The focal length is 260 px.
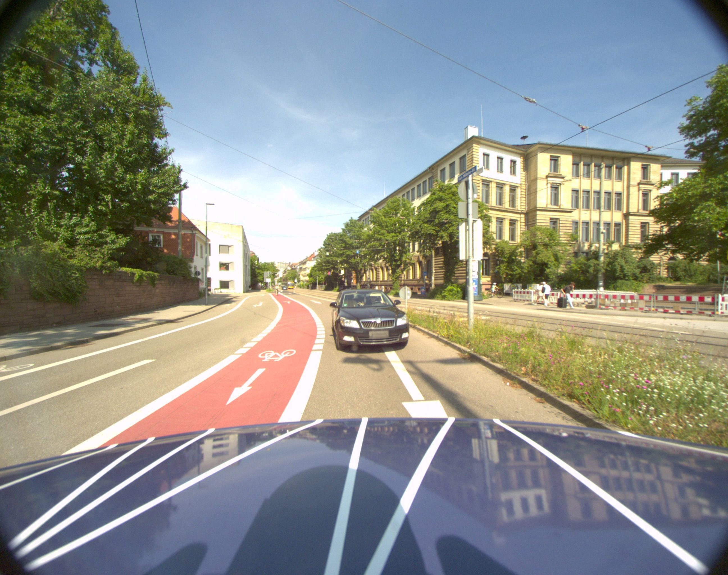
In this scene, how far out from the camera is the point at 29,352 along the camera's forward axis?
273 inches

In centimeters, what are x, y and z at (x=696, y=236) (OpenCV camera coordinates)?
(2681, -438, 2072)

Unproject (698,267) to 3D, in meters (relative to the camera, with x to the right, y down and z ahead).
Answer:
(43.63, -3.03, 33.44)

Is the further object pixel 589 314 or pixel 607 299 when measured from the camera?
pixel 607 299

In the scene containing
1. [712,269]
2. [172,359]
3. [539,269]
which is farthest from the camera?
[712,269]

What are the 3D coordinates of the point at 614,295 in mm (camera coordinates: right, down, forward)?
(18199, 393, 18693)

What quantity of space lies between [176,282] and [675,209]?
143 ft

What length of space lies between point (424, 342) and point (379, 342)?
2.18m

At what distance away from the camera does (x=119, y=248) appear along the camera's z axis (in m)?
14.7

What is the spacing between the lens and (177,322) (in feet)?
43.6

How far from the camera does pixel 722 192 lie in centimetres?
2095

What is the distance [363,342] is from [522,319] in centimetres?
973

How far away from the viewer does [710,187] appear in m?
19.2

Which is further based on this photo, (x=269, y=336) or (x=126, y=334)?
(x=126, y=334)

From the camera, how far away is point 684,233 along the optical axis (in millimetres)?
21421

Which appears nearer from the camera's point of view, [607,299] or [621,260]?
[607,299]

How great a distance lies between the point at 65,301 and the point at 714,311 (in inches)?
1278

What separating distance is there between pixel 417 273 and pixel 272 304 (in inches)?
1067

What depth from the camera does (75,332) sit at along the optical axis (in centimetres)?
961

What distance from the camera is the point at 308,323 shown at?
11.7 meters

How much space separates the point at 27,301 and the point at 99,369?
6795mm

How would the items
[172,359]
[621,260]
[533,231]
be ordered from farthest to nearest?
[533,231]
[621,260]
[172,359]

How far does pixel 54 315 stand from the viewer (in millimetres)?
9790
